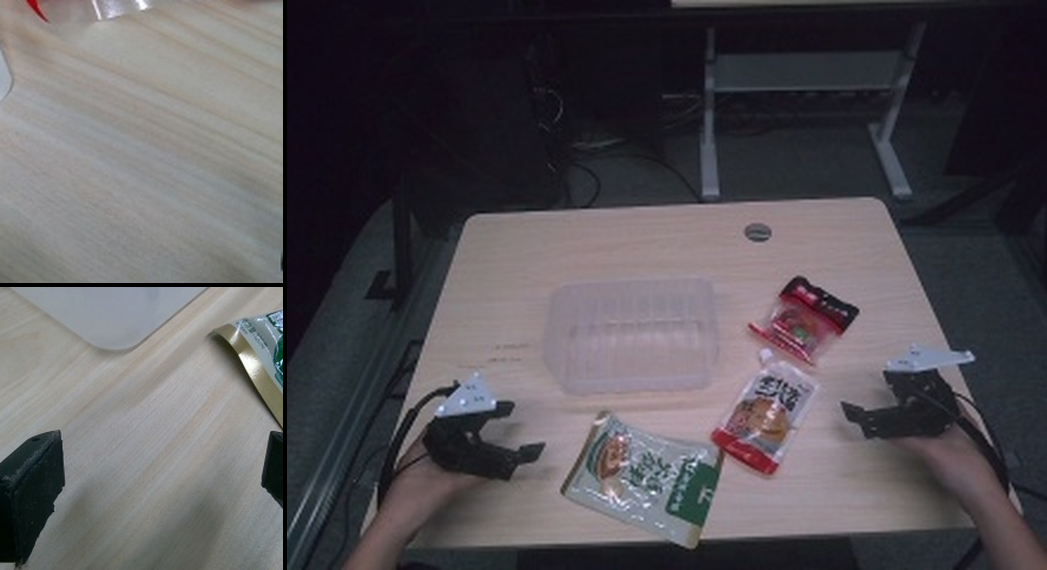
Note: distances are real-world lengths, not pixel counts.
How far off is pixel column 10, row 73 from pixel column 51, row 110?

2.0 centimetres

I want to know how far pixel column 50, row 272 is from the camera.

10.7 centimetres

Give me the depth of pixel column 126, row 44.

15.0 centimetres

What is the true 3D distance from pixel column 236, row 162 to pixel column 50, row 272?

6.3 centimetres

